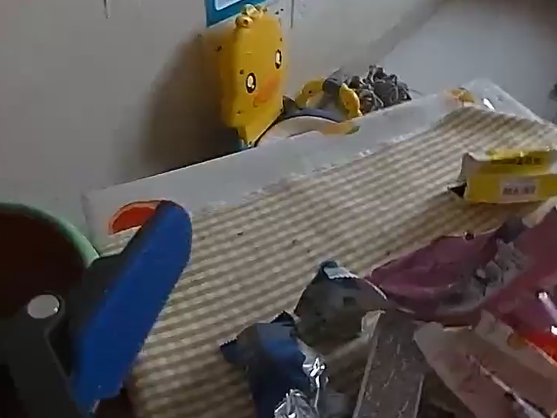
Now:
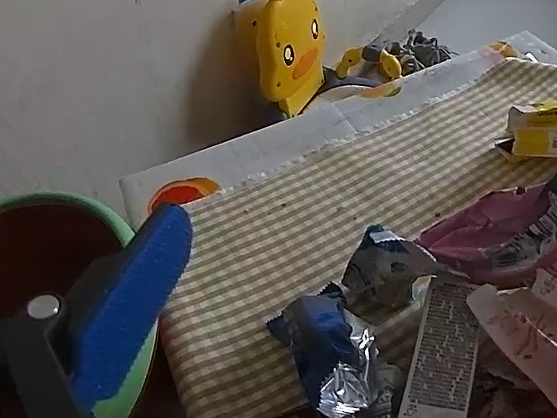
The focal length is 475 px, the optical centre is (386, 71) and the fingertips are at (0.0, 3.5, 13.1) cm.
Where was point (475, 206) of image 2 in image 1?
[426, 248]
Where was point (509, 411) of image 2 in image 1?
out of view
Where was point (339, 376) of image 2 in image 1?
[290, 401]
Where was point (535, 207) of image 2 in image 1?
[483, 253]
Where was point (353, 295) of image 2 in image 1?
[304, 325]
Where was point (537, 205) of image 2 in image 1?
[485, 251]
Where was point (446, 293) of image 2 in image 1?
[394, 328]
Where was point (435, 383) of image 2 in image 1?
[382, 412]
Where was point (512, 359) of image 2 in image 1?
[455, 393]
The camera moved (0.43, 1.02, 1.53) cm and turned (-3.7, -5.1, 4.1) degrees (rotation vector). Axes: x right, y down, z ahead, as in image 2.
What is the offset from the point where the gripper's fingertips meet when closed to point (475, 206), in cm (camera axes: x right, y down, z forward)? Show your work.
In image 1: (426, 248)
Lens distortion: small
Corrected for the turn = (426, 248) rotated by (3.7, 5.1, -4.1) degrees = (479, 211)
Disparity in y = 211 - 206 = 5 px, too small to triangulate
Depth by eye ≈ 29.7 cm
Right of the camera ≈ 5.9 cm
Down from the camera ≈ 8.8 cm
From the fingertips = (right, down, depth) - fingertips = (5.9, 8.8, 29.7) - (0.0, 3.5, 13.1) = (5.9, 5.3, 16.6) cm
Between the fingers? no
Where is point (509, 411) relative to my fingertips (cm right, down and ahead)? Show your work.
In image 1: out of view, so can't triangulate
Depth by eye ≈ 22.0 cm
Right of the camera ≈ 7.3 cm
Down from the camera ≈ 20.1 cm
From the fingertips = (right, down, depth) - fingertips = (7.3, 20.1, 22.0) - (0.0, 3.5, 13.1) = (7.3, 16.6, 8.9) cm
Between the fingers? no
